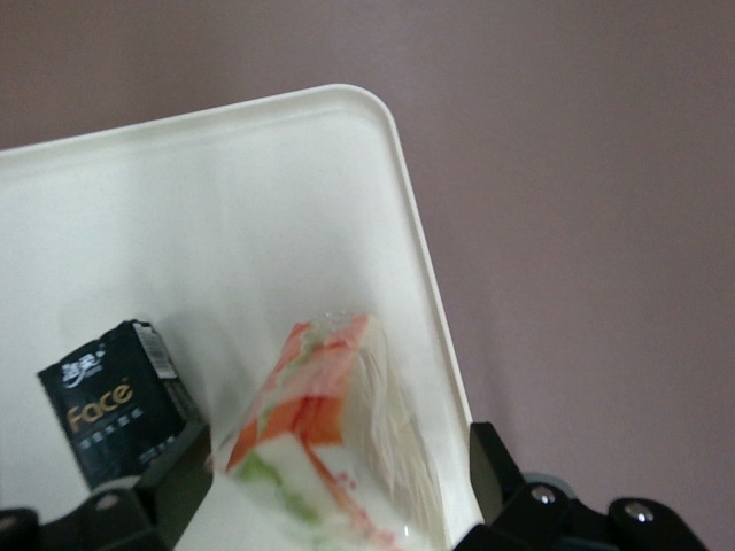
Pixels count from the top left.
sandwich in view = yes
